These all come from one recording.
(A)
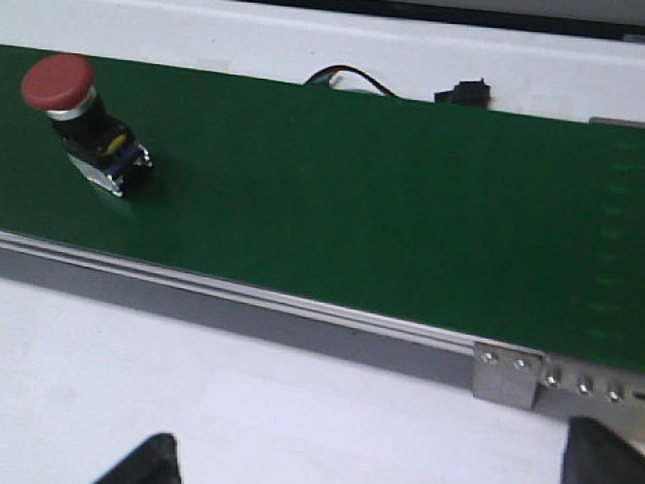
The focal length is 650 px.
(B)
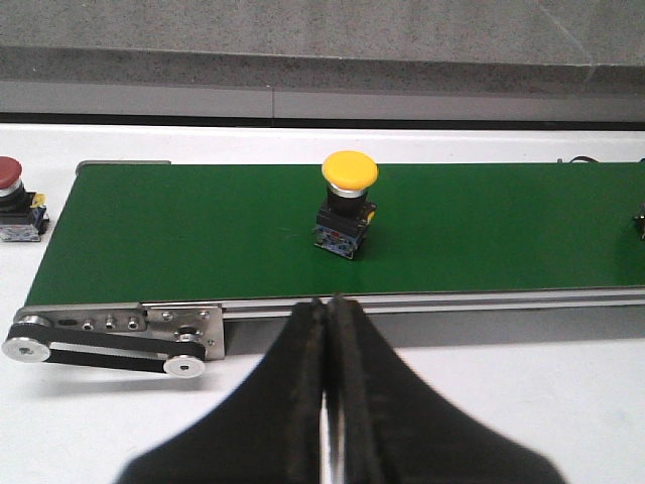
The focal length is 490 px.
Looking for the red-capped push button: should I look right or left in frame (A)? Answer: left
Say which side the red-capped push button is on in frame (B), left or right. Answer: left
